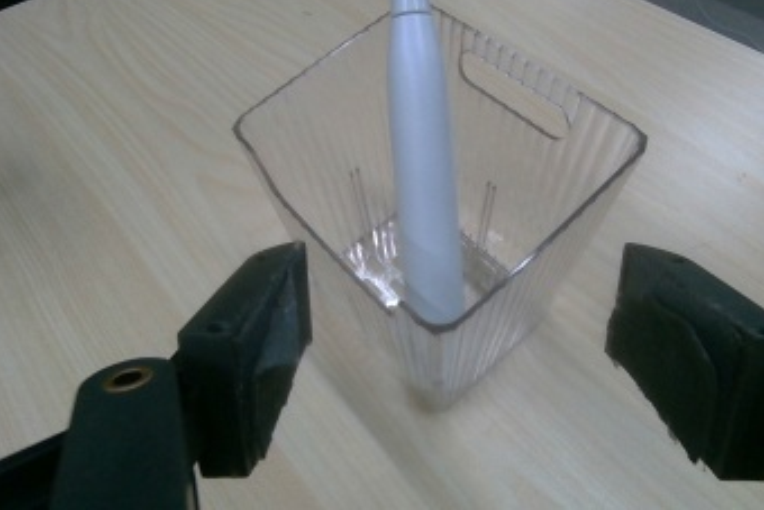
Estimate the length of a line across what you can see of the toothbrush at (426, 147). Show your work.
Physical span ≈ 2.3 cm
Edges: (391, 150), (451, 145)
Span in the image = √((451 − 391)² + (150 − 145)²) = 60 px
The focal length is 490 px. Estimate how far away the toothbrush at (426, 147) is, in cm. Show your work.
Depth = focal length × physical span ÷ span in the image = 490 × 2.3 ÷ 60 = 18.8 cm
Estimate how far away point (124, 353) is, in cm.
23.6
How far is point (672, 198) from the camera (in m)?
0.278
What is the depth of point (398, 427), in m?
0.214
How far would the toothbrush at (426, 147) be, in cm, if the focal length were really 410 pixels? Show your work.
Depth = focal length × physical span ÷ span in the image = 410 × 2.3 ÷ 60 = 15.7 cm
